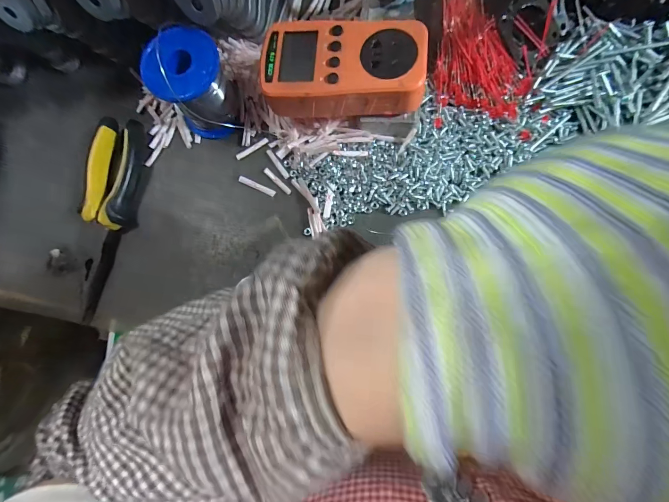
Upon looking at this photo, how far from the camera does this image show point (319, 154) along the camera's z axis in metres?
0.27

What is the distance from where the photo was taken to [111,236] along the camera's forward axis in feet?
0.92

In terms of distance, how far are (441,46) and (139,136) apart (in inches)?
11.10

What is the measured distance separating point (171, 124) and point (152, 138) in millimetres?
23

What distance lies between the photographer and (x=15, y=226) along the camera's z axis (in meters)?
0.32

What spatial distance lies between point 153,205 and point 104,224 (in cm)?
4.3

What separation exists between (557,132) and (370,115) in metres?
0.16

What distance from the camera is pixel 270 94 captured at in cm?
23.2

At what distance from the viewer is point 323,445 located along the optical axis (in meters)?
0.08

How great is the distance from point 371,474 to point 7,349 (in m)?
0.98

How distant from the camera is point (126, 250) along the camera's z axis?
0.29 metres

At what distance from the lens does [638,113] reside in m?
0.25

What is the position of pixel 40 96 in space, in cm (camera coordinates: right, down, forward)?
(-31.2, -16.5, 32.8)

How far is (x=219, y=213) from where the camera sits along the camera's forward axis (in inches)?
11.22

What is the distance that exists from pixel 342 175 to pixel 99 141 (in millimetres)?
224

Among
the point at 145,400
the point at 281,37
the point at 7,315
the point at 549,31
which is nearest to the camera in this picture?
the point at 145,400

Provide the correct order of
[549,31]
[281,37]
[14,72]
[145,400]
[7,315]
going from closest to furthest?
[145,400] → [281,37] → [549,31] → [14,72] → [7,315]

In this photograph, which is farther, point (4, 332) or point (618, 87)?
point (4, 332)

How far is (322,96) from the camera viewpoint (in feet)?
0.75

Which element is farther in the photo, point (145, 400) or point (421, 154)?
point (421, 154)

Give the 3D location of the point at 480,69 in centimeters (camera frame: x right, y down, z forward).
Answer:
(12.2, -15.2, 25.9)

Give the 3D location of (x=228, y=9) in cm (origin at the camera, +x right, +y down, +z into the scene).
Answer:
(-8.3, -18.9, 24.2)

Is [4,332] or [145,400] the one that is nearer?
[145,400]
